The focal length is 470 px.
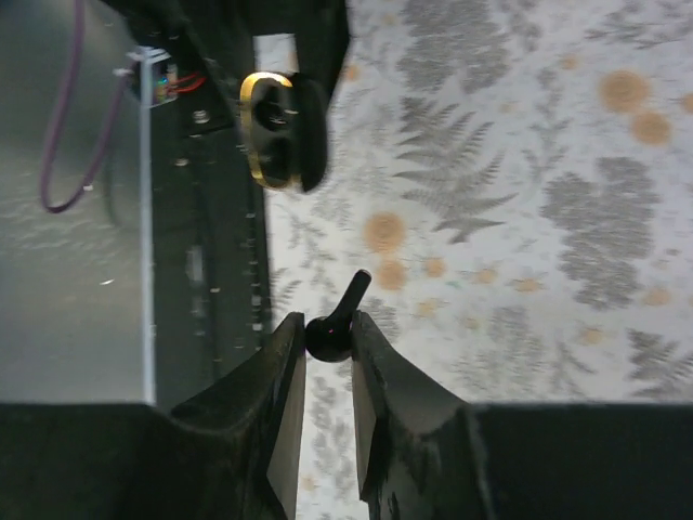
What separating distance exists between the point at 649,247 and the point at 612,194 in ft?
0.169

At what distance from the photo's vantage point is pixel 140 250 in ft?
1.636

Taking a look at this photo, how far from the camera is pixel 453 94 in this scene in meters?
0.449

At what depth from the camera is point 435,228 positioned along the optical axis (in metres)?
0.427

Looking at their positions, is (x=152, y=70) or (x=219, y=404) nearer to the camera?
(x=219, y=404)

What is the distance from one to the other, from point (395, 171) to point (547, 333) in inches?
7.69

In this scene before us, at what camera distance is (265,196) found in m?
0.478

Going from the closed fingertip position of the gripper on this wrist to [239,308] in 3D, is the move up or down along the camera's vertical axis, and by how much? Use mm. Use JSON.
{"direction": "down", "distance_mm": 27}

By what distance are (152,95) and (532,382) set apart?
50.4 centimetres

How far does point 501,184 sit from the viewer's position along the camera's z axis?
1.378 feet

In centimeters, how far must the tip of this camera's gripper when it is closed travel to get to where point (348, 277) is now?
28.9

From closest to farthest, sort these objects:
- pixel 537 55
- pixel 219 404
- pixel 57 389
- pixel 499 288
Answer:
pixel 219 404 → pixel 499 288 → pixel 537 55 → pixel 57 389

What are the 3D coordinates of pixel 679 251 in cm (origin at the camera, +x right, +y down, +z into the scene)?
(26.2, -0.6, 37.4)

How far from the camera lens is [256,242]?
0.470m

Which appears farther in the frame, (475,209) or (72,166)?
(72,166)

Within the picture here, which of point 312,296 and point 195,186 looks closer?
point 312,296

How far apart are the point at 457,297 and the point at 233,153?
0.275 m

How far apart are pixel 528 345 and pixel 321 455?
202 millimetres

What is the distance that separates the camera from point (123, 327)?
485 mm

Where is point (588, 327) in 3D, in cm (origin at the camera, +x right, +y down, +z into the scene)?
(19.4, 5.4, 37.9)

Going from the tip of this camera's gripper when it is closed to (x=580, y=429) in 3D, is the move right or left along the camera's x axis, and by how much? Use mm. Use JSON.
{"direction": "right", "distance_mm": 22}

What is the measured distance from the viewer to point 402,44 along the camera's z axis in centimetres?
47.4

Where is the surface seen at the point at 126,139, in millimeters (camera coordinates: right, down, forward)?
(-257, -141, 537)

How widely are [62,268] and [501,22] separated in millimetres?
534

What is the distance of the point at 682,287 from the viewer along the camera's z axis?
0.368m

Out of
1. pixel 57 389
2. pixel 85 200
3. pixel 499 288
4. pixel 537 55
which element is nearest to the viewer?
pixel 499 288

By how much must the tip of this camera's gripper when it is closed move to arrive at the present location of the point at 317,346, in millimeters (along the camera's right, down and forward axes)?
(-3, 6, -6)
